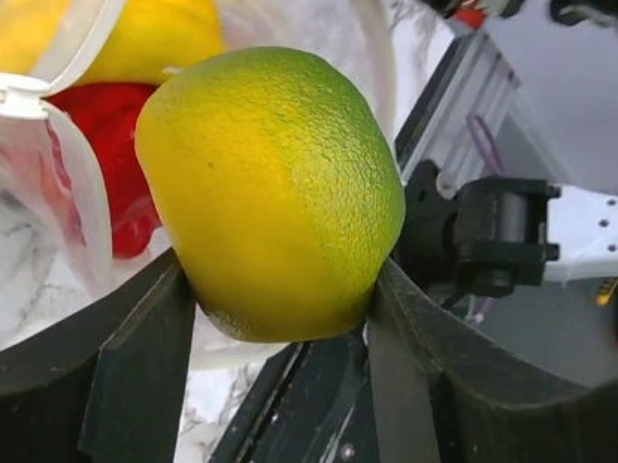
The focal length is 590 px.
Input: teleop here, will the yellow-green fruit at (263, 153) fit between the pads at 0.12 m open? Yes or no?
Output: Yes
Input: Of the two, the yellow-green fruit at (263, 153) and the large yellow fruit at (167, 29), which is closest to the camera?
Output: yellow-green fruit
